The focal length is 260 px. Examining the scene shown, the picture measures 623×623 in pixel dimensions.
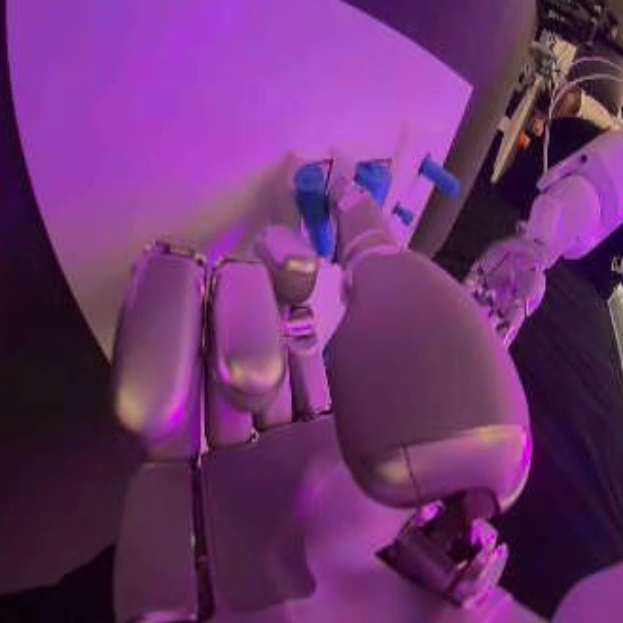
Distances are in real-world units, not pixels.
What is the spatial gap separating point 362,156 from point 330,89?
2.20 inches

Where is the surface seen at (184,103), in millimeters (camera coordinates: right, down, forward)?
(-47, -58, 73)

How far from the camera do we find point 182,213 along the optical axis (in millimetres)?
99

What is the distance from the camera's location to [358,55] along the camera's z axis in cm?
10.7

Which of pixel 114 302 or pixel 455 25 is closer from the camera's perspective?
pixel 114 302

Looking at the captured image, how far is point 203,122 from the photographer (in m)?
0.082

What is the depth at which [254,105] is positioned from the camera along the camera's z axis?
3.59 inches

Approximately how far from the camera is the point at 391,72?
0.422 feet

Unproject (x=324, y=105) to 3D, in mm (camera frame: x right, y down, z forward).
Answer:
(6, -86, 114)

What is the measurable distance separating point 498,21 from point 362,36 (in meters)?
0.280

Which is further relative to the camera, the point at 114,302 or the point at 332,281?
the point at 332,281

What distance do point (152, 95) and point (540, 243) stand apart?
0.410m

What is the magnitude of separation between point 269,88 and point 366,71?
0.065 metres

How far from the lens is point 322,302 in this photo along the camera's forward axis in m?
0.244

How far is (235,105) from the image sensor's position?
8.6 cm

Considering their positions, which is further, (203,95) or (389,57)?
(389,57)

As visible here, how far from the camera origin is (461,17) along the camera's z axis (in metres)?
0.135

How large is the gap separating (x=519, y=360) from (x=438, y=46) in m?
1.278

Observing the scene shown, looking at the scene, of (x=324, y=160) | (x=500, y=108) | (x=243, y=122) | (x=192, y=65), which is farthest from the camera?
(x=500, y=108)

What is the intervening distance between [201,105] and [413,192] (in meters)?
0.244

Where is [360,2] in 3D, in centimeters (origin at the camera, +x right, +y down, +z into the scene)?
(2.3, -12.2, 8.6)

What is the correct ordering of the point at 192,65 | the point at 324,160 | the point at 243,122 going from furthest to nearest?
the point at 324,160
the point at 243,122
the point at 192,65

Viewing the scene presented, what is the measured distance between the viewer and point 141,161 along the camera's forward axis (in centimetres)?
7.4
